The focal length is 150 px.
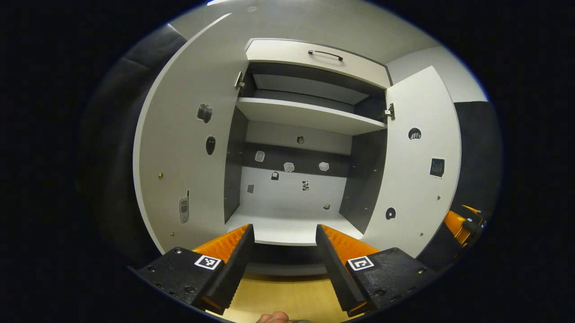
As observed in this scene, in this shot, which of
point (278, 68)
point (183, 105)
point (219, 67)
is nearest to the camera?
point (183, 105)

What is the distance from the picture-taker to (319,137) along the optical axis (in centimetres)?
61.9

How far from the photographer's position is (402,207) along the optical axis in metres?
0.257

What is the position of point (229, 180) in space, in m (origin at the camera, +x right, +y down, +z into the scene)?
(-0.191, 0.061, 0.440)

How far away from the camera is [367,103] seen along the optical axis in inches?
18.85

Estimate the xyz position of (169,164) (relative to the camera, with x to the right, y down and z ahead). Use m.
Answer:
(-0.139, 0.000, 0.127)

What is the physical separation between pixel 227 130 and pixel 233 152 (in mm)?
158

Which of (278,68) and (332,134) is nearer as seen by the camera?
(278,68)

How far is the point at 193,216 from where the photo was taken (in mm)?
184

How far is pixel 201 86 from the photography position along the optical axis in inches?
6.17

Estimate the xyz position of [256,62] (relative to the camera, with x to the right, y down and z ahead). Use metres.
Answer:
(-0.098, -0.360, 0.330)

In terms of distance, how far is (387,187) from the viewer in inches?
13.27

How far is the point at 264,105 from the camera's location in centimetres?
37.7

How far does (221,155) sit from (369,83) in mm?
510

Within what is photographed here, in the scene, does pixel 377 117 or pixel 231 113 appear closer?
pixel 231 113

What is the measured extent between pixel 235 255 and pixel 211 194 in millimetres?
213

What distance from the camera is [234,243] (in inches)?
3.95

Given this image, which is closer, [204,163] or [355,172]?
[204,163]

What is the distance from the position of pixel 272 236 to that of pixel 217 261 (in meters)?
0.389

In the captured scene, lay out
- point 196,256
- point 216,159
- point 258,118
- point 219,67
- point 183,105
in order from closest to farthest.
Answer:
point 196,256
point 183,105
point 219,67
point 216,159
point 258,118

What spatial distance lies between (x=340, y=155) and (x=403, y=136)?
350mm

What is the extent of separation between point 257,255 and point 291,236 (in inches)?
8.63

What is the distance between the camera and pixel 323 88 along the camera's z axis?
0.494m
